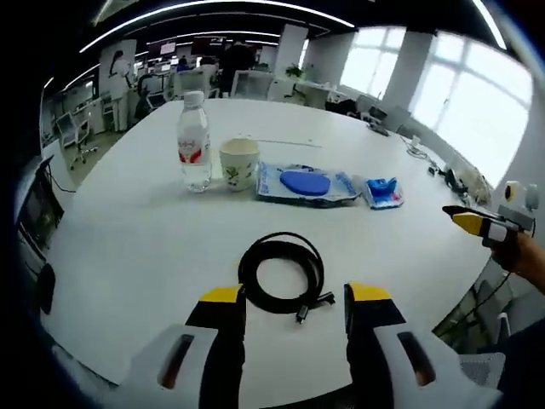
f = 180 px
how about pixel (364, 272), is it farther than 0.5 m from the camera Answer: no
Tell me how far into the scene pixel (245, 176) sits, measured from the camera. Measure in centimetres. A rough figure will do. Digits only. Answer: 30
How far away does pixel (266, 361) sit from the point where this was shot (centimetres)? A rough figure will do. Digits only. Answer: 14
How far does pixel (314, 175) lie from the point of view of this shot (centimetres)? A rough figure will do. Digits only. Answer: 39
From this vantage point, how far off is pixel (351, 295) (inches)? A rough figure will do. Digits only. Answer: 4
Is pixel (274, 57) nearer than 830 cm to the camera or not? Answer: yes
